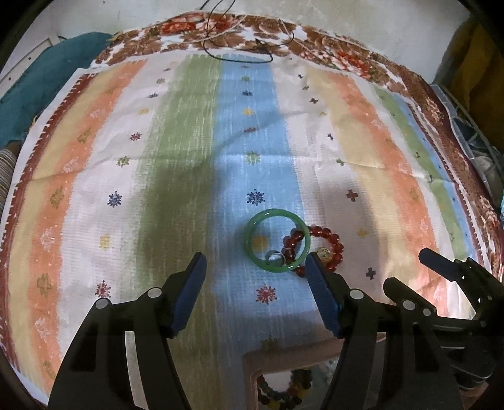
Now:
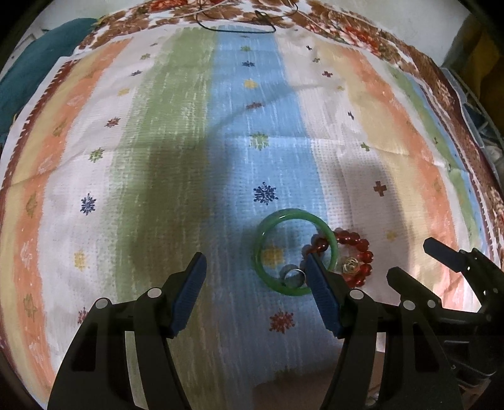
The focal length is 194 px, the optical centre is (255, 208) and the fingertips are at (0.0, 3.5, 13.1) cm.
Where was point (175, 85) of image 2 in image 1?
[187, 110]
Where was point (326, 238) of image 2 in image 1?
[302, 231]
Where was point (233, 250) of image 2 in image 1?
[230, 237]
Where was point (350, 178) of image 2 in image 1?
[325, 187]
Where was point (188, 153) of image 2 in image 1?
[198, 165]
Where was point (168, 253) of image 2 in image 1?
[181, 237]
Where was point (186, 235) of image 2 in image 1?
[196, 225]
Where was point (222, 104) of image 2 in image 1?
[225, 128]
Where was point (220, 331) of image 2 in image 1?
[216, 299]
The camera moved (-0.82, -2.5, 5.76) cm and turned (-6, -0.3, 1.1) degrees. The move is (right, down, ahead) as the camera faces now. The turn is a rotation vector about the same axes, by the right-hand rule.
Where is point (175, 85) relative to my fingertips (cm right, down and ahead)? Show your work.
Same point in image 1: (187, 110)
Lens distortion: too large to triangulate
Depth by eye ≈ 21.4 cm
Right of the camera ≈ -11.1 cm
Down from the camera ≈ -17.1 cm
From the fingertips = (right, down, depth) - fingertips = (-11.1, -17.1, 21.4) - (0.0, 3.5, 13.1) = (-11.1, -20.6, 8.3) cm
Would closing now pinch that exact spot? no
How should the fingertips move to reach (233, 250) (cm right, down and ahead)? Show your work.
Same point in image 1: (230, 237)
Lens distortion: small
With the camera's turn undone = (230, 237) rotated by (6, 0.3, -1.1) degrees = (232, 217)
Parallax in y = 217 - 250 = -33 px
Pixels from centre = 217 - 208 = 9 px
Depth = (focal length × move down - pixels from centre × move ahead) / parallax = (194 × (-2.5) - 9 × 5.76) / (-33) = (-485 - 51.84) / (-33) = -536.84 / (-33) = 16.3 cm
Right of the camera = (x - centre x) × depth / focal length = (233 - 255) × 16.3 / 194 = -1.8 cm
Down from the camera = (y - centre y) × depth / focal length = (250 - 208) × 16.3 / 194 = 3.5 cm
From the fingertips = (right, down, depth) - fingertips = (-1.8, 3.5, 16.3) - (0.0, 3.5, 13.1) = (-1.8, 0.0, 3.2) cm
Would closing now pinch that exact spot? no
